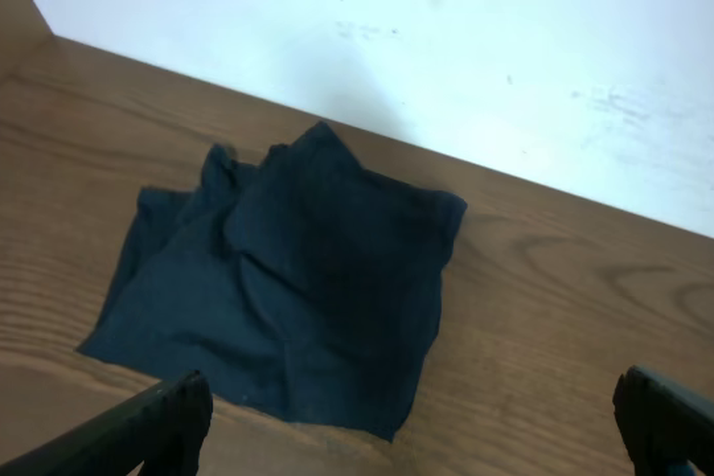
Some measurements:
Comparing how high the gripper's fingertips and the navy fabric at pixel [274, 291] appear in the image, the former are lower.
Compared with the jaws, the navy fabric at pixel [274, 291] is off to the left.
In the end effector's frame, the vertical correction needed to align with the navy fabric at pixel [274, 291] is 14 cm down.
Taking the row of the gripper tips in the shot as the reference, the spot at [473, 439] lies below it.
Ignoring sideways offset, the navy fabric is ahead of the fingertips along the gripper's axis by 25 cm.
